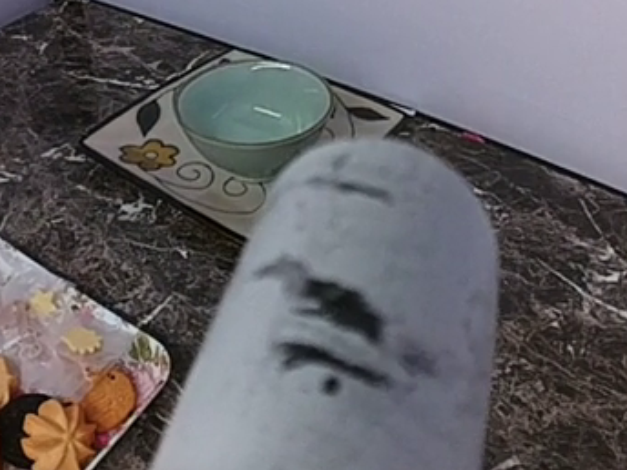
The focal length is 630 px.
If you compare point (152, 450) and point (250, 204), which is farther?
point (250, 204)

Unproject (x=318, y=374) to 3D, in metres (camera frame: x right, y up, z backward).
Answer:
(0.000, -0.015, -0.066)

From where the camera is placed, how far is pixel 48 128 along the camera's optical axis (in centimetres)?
54.4

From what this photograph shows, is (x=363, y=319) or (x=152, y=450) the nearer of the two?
(x=363, y=319)

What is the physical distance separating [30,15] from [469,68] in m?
0.56

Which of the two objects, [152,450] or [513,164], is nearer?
[152,450]

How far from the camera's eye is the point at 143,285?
41.8 centimetres

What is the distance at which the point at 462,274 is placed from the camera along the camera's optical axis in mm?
78

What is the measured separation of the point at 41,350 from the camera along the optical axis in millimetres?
359

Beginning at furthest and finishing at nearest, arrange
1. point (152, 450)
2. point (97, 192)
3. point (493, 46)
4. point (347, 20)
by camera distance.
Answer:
point (347, 20) → point (493, 46) → point (97, 192) → point (152, 450)

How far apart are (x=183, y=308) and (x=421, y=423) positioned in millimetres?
353

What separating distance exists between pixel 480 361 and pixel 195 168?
43.5 centimetres

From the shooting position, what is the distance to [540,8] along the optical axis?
1.551 ft

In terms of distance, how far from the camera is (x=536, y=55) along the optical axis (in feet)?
1.64

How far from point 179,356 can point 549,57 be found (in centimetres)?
38.3

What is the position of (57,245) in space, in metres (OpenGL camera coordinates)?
(-0.190, -0.010, -0.438)

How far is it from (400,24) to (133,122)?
0.856ft

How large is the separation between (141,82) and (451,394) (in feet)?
1.94

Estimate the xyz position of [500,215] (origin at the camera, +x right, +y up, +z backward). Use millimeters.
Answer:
(147, 14, -476)

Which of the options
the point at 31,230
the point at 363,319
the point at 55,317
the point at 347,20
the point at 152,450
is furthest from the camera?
the point at 347,20

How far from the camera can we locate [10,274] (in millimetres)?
409

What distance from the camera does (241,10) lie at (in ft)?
2.15

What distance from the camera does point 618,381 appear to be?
365 millimetres
